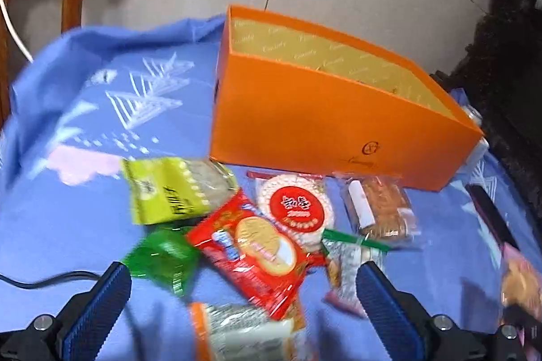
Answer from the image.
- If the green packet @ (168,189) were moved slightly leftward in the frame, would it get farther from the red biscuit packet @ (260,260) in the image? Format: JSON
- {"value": "yes"}
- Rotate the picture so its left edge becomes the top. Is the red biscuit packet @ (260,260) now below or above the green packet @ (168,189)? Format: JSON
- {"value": "below"}
